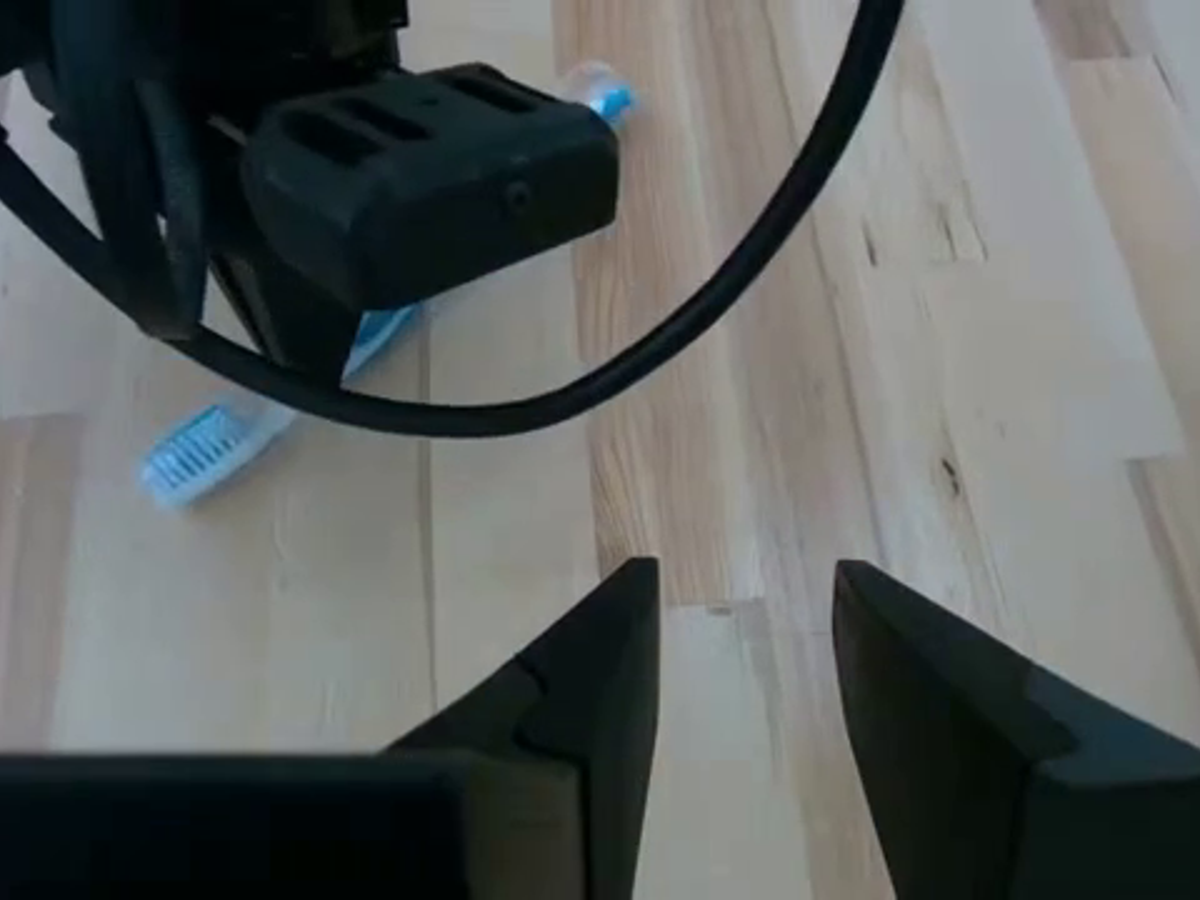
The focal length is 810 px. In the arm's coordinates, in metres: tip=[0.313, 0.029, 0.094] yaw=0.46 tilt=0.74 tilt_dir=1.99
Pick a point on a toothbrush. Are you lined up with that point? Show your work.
Toothbrush: at (223, 438)
Where the gripper would land if lowered vertically: (695, 678)
Offset right in the picture ~ -0.125 m
Offset up in the picture ~ 0.058 m
Picture right, in the arm's axes = (cos(yaw), sin(yaw)) = (cos(0.46), sin(0.46)) = (0.896, 0.444)
Picture up, in the arm's axes = (-sin(yaw), cos(yaw)) = (-0.444, 0.896)
Move = offset right * picture right + offset up * picture up = -0.125 * (0.896, 0.444) + 0.058 * (-0.444, 0.896) = (-0.138, -0.004) m
Target = tip + move = (0.313, 0.029) + (-0.138, -0.004) = (0.175, 0.025) m
Length of the move = sqrt((-0.138)**2 + (-0.004)**2) = 0.138 m
Lined up (within 0.02 m)? 0.138 >= 0.02, so no
